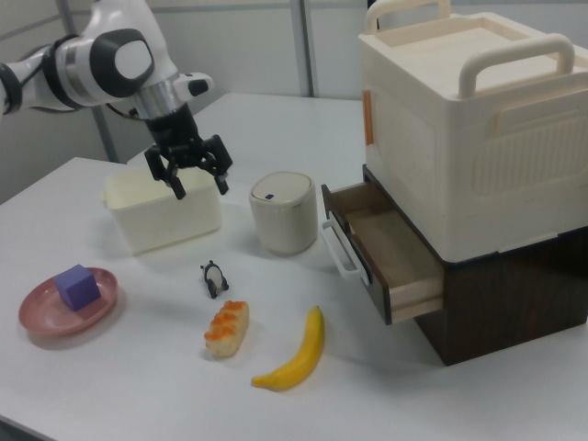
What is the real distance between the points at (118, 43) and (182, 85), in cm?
13.5
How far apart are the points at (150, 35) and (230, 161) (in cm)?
23.3
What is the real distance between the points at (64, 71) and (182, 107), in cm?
20.2
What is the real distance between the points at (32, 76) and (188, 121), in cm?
23.4
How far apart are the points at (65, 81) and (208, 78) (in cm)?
21.8
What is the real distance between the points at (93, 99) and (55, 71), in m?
0.061
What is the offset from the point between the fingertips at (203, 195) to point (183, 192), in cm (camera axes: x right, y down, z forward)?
-3.9, -0.6, 1.8
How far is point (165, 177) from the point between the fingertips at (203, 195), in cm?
7.2
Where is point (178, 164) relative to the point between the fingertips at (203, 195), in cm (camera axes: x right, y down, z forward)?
-3.6, -5.0, -3.8
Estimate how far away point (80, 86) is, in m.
0.758
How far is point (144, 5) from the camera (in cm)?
81.6
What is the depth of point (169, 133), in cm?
88.7
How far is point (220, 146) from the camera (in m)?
0.919
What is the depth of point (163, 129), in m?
0.884
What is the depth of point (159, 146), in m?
0.909
